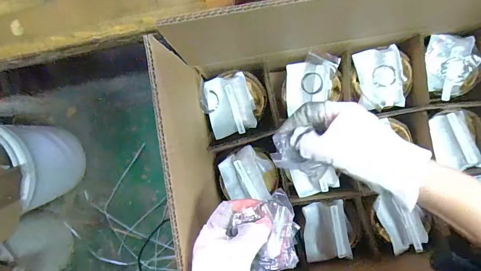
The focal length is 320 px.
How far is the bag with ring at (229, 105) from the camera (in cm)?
50.8
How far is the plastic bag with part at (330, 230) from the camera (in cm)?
50.2
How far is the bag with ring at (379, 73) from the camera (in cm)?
49.5
